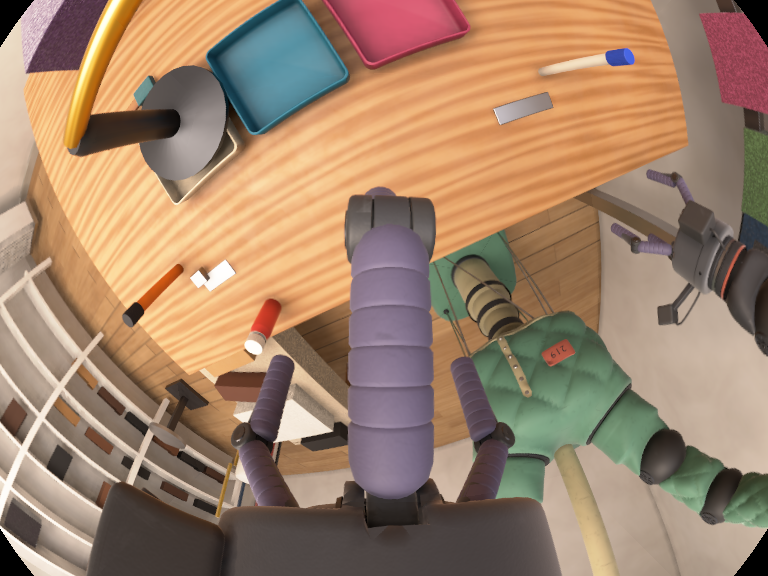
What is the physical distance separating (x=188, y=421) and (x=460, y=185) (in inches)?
130.11

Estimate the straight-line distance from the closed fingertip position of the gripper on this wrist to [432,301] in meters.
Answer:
1.117

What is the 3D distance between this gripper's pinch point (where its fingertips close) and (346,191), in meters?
0.239

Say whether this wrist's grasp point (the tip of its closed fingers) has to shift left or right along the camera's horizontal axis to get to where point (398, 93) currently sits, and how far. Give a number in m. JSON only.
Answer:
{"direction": "right", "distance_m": 0.021}

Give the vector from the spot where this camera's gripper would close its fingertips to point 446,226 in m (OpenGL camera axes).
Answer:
(0.088, 0.099, -0.221)

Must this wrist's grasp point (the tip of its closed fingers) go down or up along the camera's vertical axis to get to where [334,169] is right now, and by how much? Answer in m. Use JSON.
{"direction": "up", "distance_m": 0.161}

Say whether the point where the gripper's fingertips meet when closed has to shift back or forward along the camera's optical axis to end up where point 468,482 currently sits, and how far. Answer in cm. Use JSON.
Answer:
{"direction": "back", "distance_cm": 4.9}

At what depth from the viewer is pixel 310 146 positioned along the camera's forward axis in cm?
28.9

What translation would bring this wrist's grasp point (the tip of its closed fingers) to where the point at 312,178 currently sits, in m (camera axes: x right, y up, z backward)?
(-0.084, 0.152, -0.181)

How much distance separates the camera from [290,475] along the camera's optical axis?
281.5 centimetres

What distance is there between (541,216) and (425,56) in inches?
48.75

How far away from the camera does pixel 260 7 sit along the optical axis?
0.180 metres

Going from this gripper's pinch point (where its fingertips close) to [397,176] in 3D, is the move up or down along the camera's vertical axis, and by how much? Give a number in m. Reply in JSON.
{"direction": "up", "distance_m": 0.153}

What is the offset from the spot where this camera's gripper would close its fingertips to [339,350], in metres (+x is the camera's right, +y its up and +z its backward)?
(-0.266, -0.362, -1.486)

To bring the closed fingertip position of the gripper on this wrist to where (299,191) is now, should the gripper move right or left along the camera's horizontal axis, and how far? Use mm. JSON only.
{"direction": "left", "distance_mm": 102}

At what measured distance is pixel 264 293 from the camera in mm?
394

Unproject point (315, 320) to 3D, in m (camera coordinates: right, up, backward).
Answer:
(-0.383, -0.182, -1.489)

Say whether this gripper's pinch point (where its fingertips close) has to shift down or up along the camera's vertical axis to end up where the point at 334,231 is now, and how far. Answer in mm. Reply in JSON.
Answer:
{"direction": "up", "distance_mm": 91}

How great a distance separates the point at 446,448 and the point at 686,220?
9.161ft

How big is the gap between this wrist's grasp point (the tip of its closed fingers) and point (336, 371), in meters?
1.701
